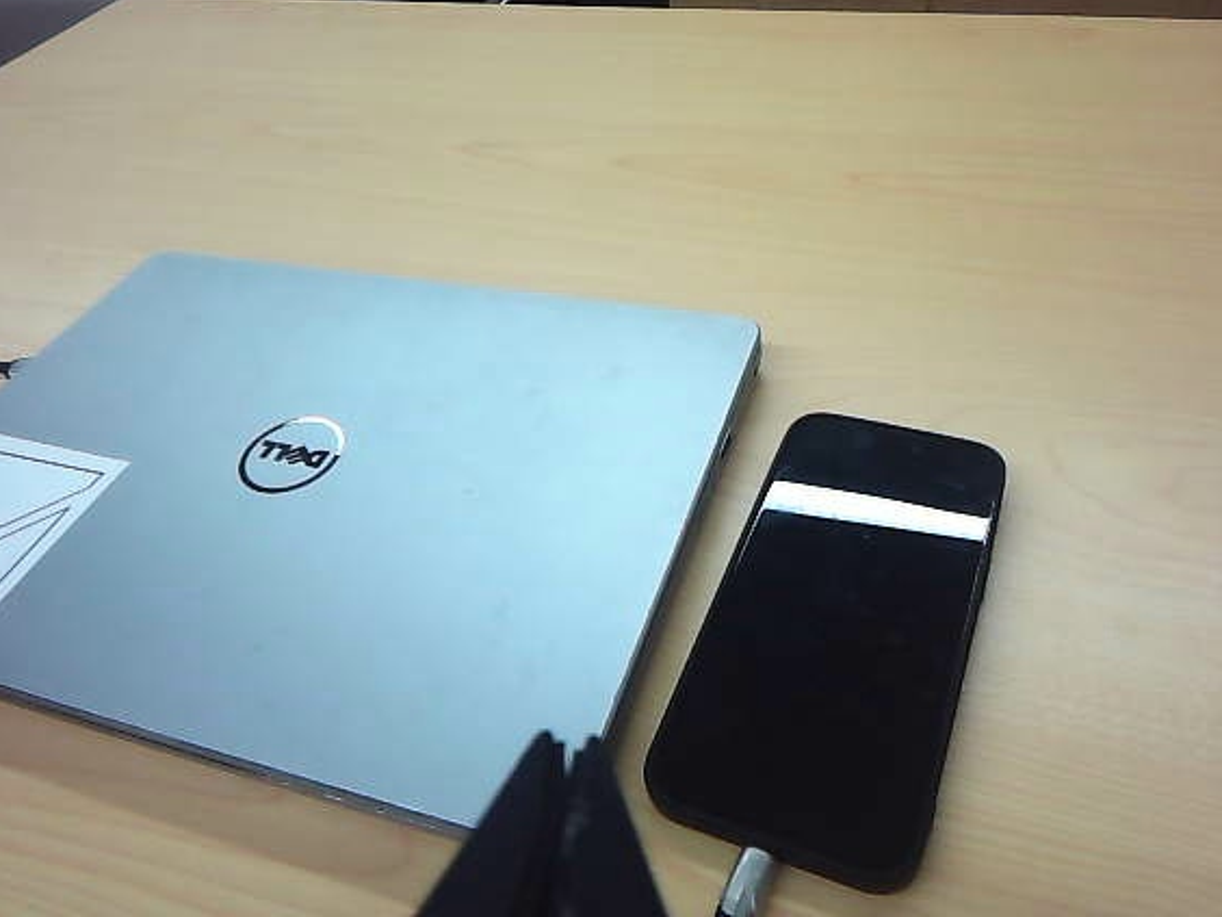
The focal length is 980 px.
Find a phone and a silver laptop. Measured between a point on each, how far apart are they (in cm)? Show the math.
Phone: pixel (804, 733), depth ≈ 28.6 cm
Silver laptop: pixel (375, 558), depth ≈ 34.1 cm
Gap across the image ≈ 14.6 cm
Depth gap = 34.1 - 28.6 = 5.5 cm
Distance = sqrt(gap across the image^2 + depth gap^2) = sqrt(14.6^2 + 5.5^2) = 15.6 cm
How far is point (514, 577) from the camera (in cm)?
32.8
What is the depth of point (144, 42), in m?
0.81
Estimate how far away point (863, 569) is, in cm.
32.6
